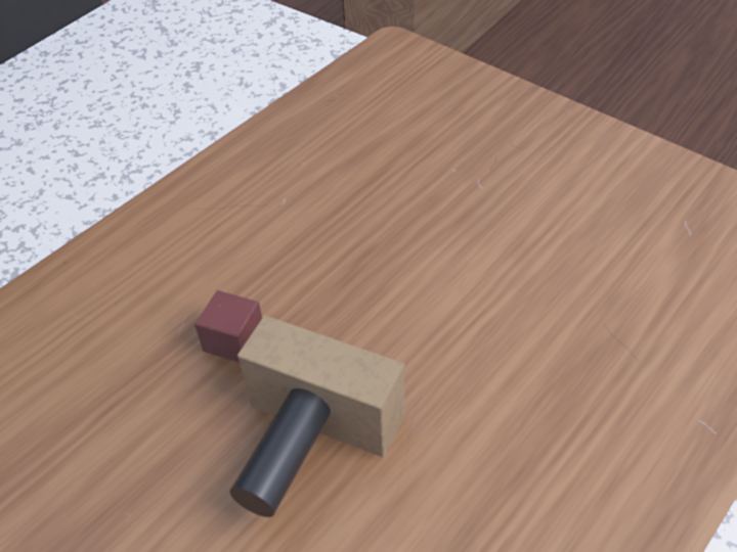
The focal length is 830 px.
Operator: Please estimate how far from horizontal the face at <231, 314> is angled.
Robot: about 0 deg
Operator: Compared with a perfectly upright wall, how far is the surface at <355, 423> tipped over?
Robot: about 0 deg
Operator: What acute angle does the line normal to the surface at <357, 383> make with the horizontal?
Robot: about 90 deg
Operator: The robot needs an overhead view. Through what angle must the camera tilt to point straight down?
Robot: about 42 deg
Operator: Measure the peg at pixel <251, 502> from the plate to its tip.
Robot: about 5.1 cm
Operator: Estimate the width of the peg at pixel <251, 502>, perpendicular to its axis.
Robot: about 2.0 cm
